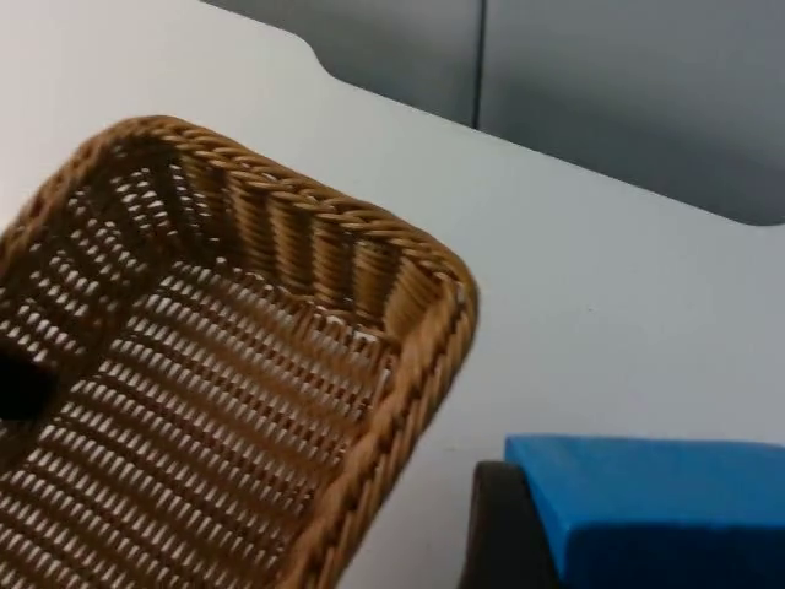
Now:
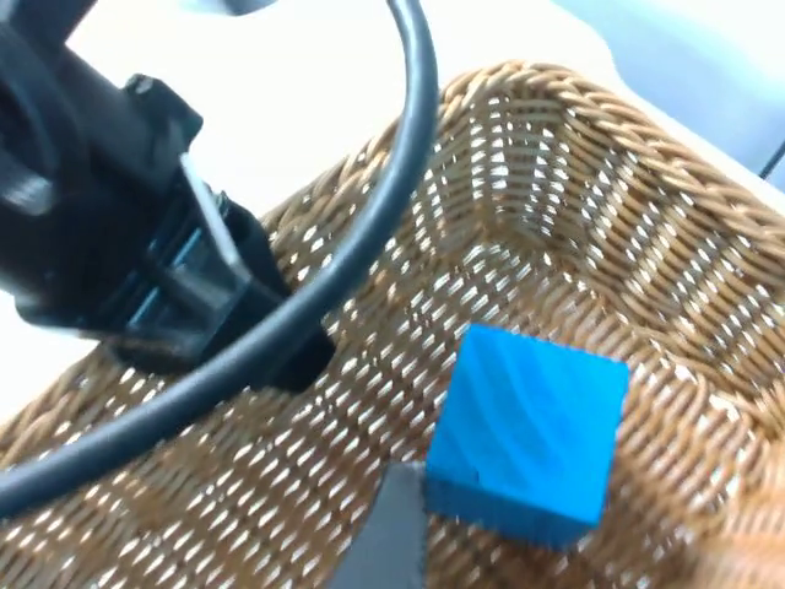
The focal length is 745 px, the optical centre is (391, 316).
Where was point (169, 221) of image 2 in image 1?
out of view
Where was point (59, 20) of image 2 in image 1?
out of view
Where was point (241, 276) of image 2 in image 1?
out of view
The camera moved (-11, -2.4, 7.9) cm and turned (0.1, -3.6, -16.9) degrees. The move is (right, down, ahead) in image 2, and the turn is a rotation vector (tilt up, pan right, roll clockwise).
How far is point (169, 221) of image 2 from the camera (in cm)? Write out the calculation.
In image 1: out of view, so can't triangulate
Estimated depth ≈ 18.0 cm
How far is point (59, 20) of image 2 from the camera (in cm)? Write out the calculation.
In image 1: out of view, so can't triangulate
Estimated depth ≈ 15.5 cm
